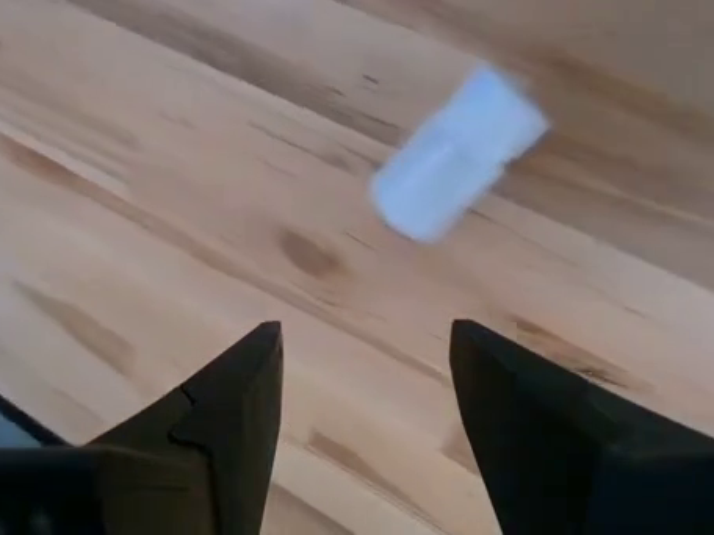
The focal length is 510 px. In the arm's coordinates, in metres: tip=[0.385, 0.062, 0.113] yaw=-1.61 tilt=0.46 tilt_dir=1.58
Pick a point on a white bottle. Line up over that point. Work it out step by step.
White bottle: pixel (439, 174)
Going straight down, the gripper lands at: (478, 204)
Gap right in the picture ~ -0.010 m
Gap up in the picture ~ 0.018 m
Picture right, in the arm's axes = (cos(yaw), sin(yaw)) = (cos(-1.61), sin(-1.61)) = (-0.039, -0.999)
Picture up, in the arm's axes = (-sin(yaw), cos(yaw)) = (0.999, -0.039)
Move = gap right * picture right + gap up * picture up = -0.010 * (-0.039, -0.999) + 0.018 * (0.999, -0.039) = (0.018, 0.009) m
Goal = tip + move = (0.385, 0.062) + (0.018, 0.009) = (0.403, 0.071) m
Distance to move = sqrt(0.018**2 + 0.009**2) = 0.02012 m
Lined up before the move (within 0.02 m)? 0.02012 >= 0.02, so no
